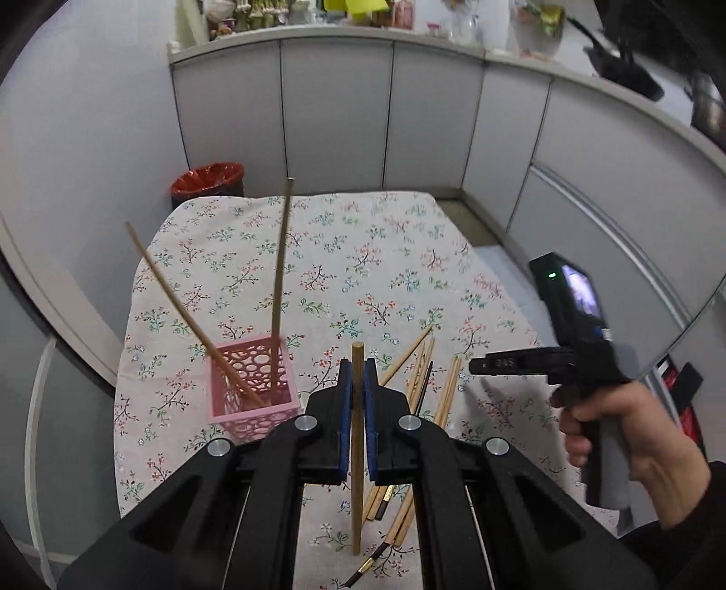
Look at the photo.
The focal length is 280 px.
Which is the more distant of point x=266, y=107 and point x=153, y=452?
point x=266, y=107
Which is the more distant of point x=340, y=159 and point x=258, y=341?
point x=340, y=159
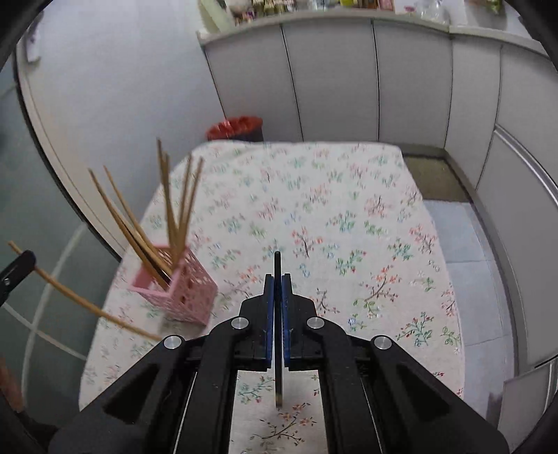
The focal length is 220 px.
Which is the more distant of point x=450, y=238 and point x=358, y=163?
point x=450, y=238
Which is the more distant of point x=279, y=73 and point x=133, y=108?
point x=279, y=73
